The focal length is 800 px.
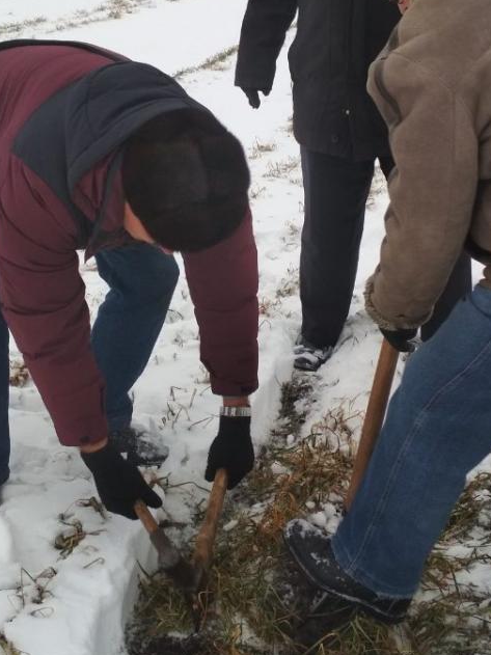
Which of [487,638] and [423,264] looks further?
[487,638]

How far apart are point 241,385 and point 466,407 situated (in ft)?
2.94

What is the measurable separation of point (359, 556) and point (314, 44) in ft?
6.04

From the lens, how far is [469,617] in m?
2.35

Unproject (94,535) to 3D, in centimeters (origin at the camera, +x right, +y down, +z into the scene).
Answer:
(-48, 66, 261)

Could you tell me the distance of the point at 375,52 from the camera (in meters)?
2.84

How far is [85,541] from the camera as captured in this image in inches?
102

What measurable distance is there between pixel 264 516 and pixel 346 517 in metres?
0.60

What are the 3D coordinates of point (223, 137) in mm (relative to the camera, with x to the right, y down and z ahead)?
(-47, -411, 1715)

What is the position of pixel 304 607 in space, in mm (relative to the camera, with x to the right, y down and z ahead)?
(170, 797, 2346)

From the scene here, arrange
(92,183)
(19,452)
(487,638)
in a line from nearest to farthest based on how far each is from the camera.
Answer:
(92,183)
(487,638)
(19,452)

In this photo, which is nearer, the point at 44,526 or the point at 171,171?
the point at 171,171

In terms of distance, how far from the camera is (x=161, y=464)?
117 inches

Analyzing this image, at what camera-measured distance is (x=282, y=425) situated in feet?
10.5

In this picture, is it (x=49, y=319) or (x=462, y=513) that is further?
(x=462, y=513)

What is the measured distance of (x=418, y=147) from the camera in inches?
61.0

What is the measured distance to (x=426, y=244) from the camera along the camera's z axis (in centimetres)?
170

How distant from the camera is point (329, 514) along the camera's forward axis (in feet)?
8.91

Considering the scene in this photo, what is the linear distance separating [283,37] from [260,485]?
1.83 meters

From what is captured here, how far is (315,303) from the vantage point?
3498 millimetres

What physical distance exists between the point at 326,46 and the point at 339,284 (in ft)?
3.31

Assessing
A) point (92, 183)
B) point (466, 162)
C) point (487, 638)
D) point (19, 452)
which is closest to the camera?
point (466, 162)

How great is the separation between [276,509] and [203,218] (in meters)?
1.26
